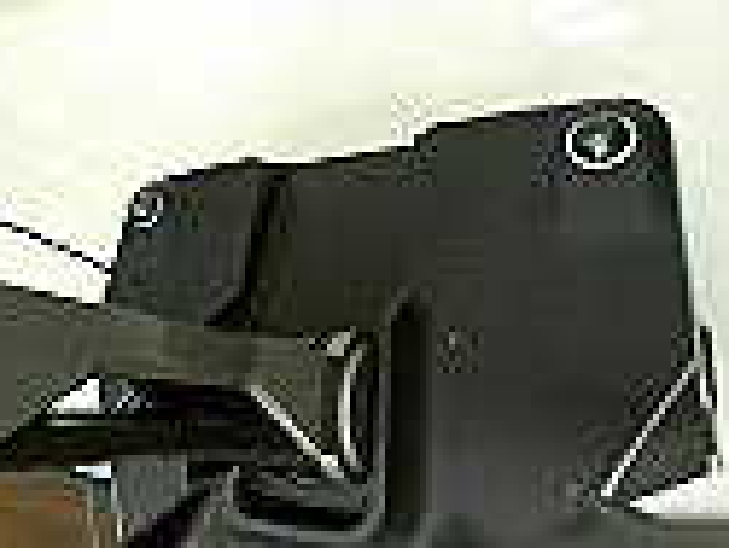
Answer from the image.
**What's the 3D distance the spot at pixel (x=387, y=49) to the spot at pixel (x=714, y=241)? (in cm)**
56.0 centimeters.

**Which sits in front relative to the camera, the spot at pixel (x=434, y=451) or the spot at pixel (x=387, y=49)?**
The spot at pixel (x=434, y=451).

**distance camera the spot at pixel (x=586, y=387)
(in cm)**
41.9 centimeters.

